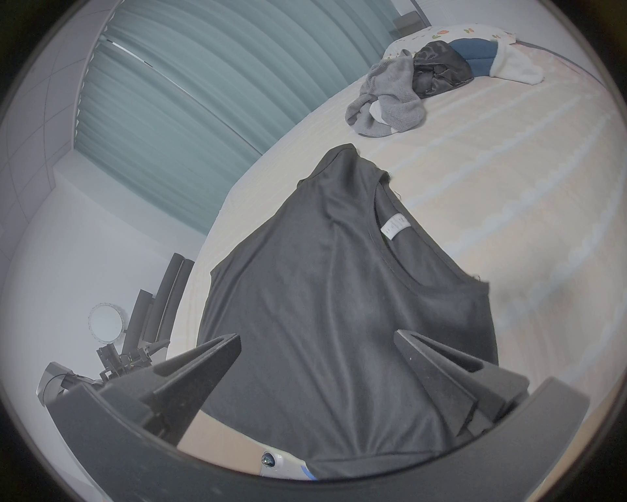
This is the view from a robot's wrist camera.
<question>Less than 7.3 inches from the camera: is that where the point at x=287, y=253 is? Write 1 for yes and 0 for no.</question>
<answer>0</answer>
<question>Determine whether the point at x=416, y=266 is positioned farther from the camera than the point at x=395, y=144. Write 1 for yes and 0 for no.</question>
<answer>0</answer>
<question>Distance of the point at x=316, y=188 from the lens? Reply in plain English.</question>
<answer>12.4 inches.</answer>
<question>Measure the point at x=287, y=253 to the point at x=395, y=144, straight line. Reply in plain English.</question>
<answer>Looks like 10.8 inches.</answer>
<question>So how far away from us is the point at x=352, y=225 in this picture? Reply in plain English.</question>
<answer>The point at x=352, y=225 sits about 8.5 inches away.</answer>
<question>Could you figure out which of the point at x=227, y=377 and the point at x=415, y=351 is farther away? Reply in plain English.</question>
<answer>The point at x=227, y=377 is farther.</answer>
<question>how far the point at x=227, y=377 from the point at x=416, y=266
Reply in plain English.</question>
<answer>Around 13.7 inches.</answer>
